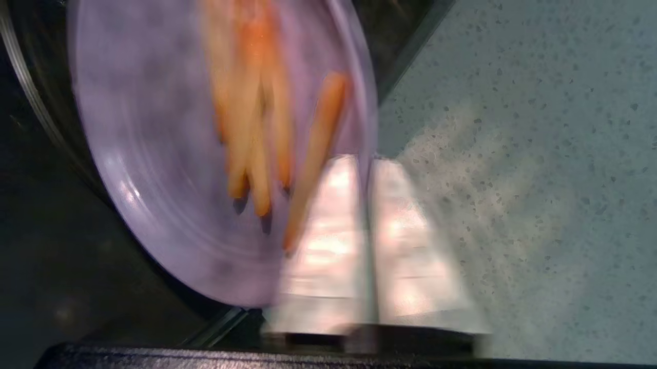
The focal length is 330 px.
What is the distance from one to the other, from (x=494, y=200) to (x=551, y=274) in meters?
0.056

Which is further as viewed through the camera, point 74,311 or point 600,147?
point 74,311

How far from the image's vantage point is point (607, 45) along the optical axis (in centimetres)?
15.8

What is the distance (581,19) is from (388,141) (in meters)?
0.114

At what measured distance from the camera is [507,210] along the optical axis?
0.197 meters

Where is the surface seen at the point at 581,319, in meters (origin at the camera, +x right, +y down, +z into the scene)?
(0.152, 0.080, 0.197)

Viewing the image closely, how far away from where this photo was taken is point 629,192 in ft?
0.557

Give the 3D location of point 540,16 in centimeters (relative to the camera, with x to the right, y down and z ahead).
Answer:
(10.7, -8.6, 16.5)

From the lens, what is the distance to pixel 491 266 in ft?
0.691

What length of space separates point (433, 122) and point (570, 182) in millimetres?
81

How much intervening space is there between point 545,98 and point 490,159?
0.138 ft

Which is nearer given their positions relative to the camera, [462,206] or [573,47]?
[573,47]

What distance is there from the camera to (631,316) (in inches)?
7.29

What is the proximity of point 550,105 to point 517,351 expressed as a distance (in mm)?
160

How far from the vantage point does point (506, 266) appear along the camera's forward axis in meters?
0.207

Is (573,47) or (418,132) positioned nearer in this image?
(573,47)

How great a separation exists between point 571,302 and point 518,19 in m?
0.165

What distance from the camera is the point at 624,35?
154 mm

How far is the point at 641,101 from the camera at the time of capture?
158 mm

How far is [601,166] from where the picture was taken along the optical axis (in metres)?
0.172

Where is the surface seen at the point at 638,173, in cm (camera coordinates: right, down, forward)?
(15.7, -0.6, 16.6)
